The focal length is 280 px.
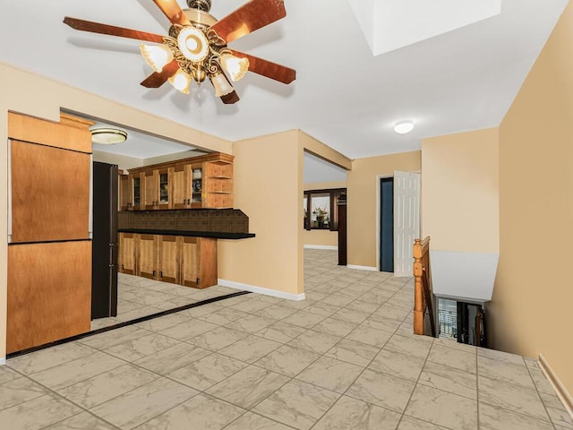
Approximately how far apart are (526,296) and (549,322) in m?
0.69

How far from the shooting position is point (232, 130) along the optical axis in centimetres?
413

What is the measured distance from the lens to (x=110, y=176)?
329cm

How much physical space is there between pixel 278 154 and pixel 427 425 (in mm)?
3470

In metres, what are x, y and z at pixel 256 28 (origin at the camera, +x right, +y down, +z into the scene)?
(-0.15, -0.96, 1.42)

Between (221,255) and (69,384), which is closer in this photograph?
(69,384)

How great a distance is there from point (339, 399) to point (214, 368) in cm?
99

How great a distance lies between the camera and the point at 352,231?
6.39 meters

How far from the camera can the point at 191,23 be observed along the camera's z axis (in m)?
1.48

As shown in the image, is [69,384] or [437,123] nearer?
[69,384]

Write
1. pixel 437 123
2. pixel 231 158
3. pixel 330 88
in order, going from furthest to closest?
pixel 231 158 → pixel 437 123 → pixel 330 88

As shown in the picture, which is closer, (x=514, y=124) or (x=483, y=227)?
(x=514, y=124)

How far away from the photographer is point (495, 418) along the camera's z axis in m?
1.64

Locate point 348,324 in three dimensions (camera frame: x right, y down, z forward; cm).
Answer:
(69, 122, 310)

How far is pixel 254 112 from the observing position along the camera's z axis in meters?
3.41

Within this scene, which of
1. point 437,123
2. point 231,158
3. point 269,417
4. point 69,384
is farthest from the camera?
point 231,158

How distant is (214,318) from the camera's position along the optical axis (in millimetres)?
3279

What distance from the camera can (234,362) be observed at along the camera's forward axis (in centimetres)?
229

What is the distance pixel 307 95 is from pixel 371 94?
26.9 inches

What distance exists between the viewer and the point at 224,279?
15.8 feet

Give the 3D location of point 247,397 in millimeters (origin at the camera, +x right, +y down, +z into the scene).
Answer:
(-258, 1208, 1841)

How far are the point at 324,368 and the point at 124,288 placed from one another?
12.9 feet

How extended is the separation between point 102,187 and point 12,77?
1251 mm
